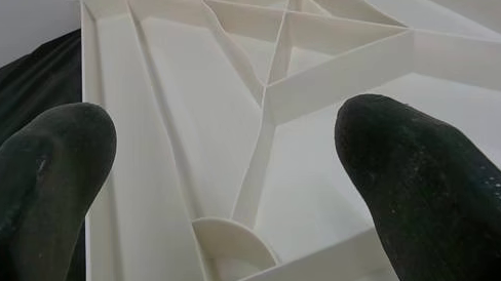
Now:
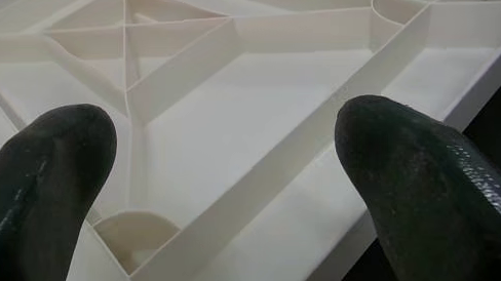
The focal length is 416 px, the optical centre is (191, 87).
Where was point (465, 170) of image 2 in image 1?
on the gripper
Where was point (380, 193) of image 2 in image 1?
on the gripper
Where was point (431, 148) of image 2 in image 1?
on the gripper
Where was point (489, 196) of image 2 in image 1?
on the gripper
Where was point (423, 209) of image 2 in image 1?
on the gripper
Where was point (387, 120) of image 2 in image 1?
on the gripper
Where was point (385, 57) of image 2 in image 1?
out of view
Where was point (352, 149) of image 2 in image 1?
on the gripper
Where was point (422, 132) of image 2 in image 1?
on the gripper
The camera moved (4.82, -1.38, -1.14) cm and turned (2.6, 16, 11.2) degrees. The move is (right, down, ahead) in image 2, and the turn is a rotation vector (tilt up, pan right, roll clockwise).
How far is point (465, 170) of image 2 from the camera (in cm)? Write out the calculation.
In image 1: it moves with the camera, so can't triangulate
Depth ~ 6.4 cm
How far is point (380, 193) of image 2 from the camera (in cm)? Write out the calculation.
In image 1: it moves with the camera, so can't triangulate
Depth ~ 8.5 cm
